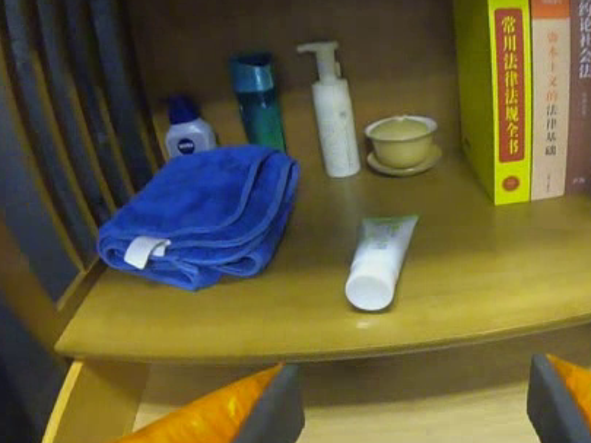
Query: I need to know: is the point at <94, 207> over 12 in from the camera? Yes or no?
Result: Yes
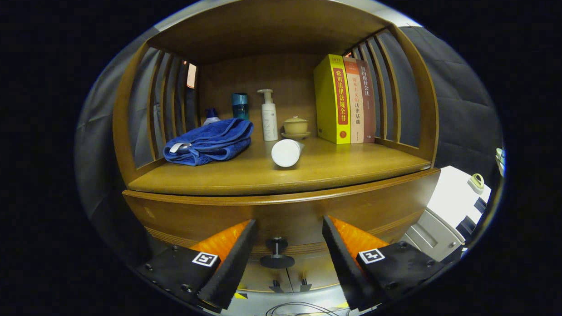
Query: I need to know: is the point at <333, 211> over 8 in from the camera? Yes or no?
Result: No
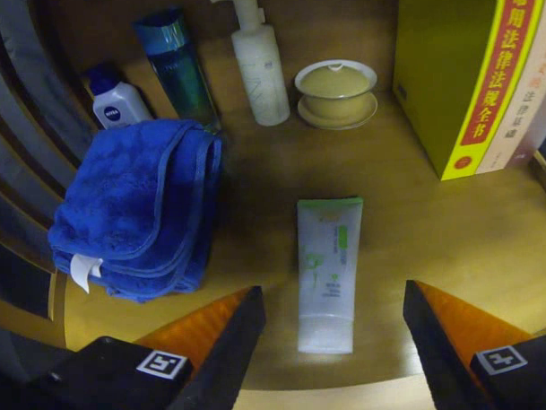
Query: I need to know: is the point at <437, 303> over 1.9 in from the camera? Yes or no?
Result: Yes
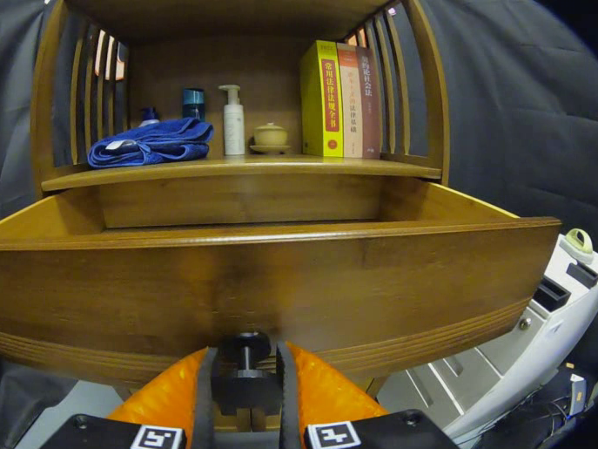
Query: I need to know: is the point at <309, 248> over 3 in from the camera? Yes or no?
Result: Yes
